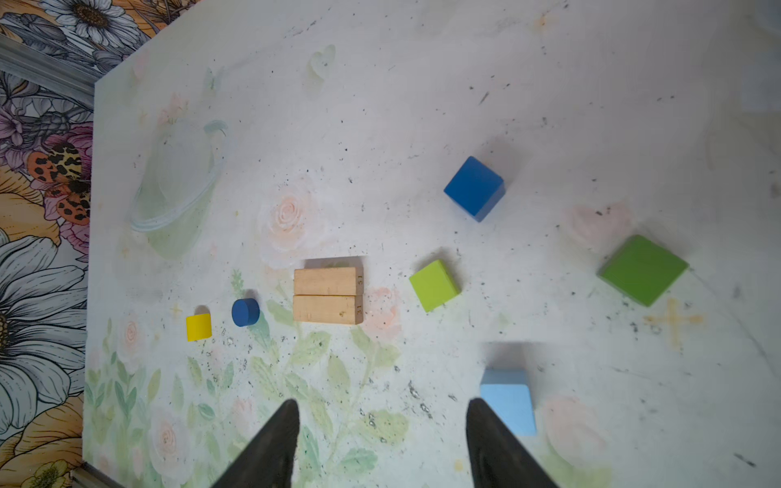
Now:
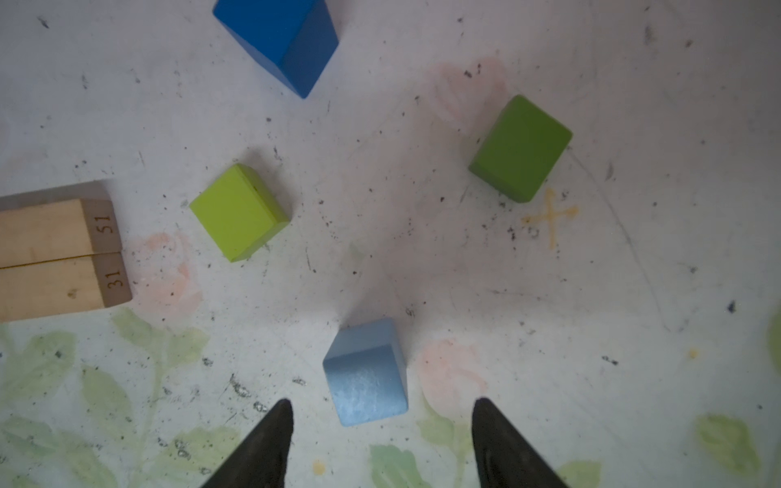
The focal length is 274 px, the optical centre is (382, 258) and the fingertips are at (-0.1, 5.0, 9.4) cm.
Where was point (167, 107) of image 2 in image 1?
[400, 222]
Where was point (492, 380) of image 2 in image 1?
[612, 442]
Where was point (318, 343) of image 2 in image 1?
[469, 375]
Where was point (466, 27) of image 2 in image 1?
[598, 184]
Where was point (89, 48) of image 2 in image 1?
[368, 192]
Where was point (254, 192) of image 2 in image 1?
[446, 275]
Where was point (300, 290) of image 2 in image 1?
[462, 337]
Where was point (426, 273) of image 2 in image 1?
[556, 343]
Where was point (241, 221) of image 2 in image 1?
[436, 290]
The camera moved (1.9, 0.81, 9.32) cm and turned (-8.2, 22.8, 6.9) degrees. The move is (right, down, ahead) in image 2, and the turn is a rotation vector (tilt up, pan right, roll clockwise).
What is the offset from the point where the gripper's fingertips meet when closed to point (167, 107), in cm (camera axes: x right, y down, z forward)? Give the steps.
In image 1: (400, 222)
Lens distortion: small
Without the rotation = (400, 222) rotated by (8.2, -22.8, -6.9) degrees = (279, 182)
Disparity in x = 279 − 167 = 112 px
Pixels from centre = 279 − 382 = -103 px
Depth = (focal length × move right − pixels from centre × move ahead) ÷ disparity = (274 × 1.9 − (-103) × 9.32) ÷ 112 = (520.6 − (-959.96)) ÷ 112 = 1480.56 ÷ 112 = 13.2 cm
Right of the camera ≈ -10.3 cm
Down from the camera ≈ -6.8 cm
Offset = (right, down, depth) − fingertips = (-10.3, -6.8, 13.2) − (-0.1, 5.0, 9.4) = (-10.2, -11.8, 3.8) cm
Would closing now pinch that exact spot? no
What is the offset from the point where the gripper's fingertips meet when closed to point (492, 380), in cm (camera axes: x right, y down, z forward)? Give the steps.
In image 1: (612, 442)
Lens distortion: small, but non-square pixels can throw off triangulation
Estimated depth ≈ 14.2 cm
Right of the camera ≈ 5.7 cm
Down from the camera ≈ 5.9 cm
Offset = (right, down, depth) − fingertips = (5.7, 5.9, 14.2) − (-0.1, 5.0, 9.4) = (5.8, 0.9, 4.8) cm
Would closing now pinch that exact spot? no
